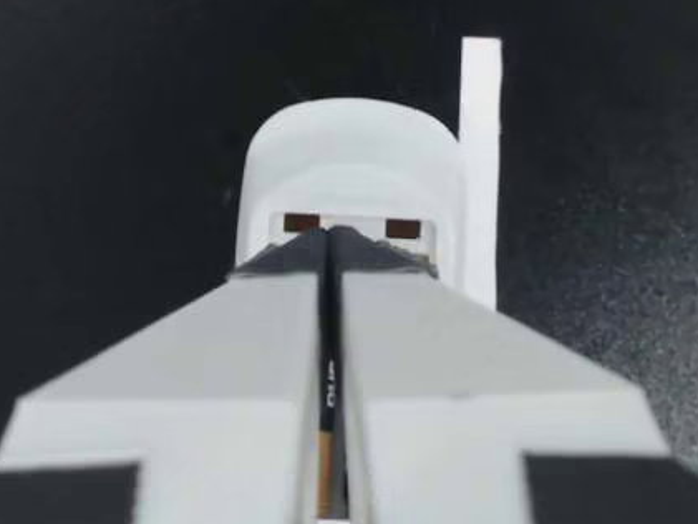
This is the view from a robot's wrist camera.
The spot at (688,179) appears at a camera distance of 0.230 m.
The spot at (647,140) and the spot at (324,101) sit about 0.072 m from each other.
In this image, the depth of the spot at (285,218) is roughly 0.211 m.
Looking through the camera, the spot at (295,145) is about 0.217 m away.
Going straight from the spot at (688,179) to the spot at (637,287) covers 0.027 m.
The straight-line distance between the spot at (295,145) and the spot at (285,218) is 0.016 m.
